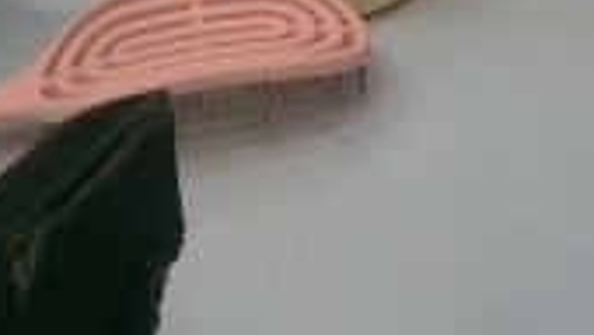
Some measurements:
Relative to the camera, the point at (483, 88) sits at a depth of 28.0 cm.
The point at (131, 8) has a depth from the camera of 28.4 cm.
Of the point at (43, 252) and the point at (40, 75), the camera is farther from the point at (40, 75).
